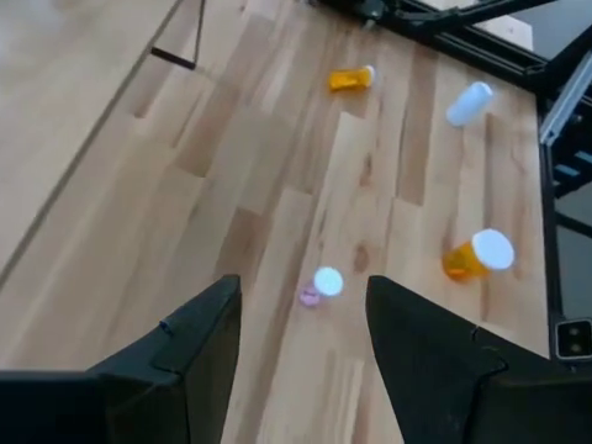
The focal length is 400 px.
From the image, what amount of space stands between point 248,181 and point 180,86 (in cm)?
15.1

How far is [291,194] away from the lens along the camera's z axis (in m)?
0.47

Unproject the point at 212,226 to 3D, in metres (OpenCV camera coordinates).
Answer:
(-0.089, 0.005, 0.423)

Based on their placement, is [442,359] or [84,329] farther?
[84,329]

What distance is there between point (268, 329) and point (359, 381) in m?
0.10

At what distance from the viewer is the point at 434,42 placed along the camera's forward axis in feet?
2.15

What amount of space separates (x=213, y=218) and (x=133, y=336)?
142 mm

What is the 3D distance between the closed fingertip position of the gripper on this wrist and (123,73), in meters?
0.26

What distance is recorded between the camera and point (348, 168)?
50.9 cm

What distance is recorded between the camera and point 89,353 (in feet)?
1.11

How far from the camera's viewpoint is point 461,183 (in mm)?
557

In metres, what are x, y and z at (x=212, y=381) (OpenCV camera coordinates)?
(-0.016, 0.030, 0.073)

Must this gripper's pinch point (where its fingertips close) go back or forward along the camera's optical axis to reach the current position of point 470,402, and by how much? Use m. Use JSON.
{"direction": "back", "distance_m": 0.048}

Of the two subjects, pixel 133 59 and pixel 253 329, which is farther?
pixel 253 329

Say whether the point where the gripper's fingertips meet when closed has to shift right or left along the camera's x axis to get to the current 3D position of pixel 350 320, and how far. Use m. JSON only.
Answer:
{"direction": "right", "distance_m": 0.053}

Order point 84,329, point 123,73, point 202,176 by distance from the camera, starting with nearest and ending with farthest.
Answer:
point 123,73 < point 84,329 < point 202,176

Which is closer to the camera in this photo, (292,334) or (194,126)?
(292,334)

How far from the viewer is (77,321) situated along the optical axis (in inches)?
13.63

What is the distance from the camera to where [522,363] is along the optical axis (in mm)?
63

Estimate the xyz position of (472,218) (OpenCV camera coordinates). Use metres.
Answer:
(0.232, -0.004, 0.536)

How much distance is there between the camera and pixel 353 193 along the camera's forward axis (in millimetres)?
496

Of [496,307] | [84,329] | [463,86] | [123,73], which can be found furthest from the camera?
[463,86]

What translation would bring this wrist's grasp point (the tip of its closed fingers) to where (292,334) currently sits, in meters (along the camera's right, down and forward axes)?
(-0.008, 0.093, 0.291)

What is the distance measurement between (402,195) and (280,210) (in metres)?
0.17

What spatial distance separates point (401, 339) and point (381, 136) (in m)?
0.50

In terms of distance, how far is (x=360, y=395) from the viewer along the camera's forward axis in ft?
1.30

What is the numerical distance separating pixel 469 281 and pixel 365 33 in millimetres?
405
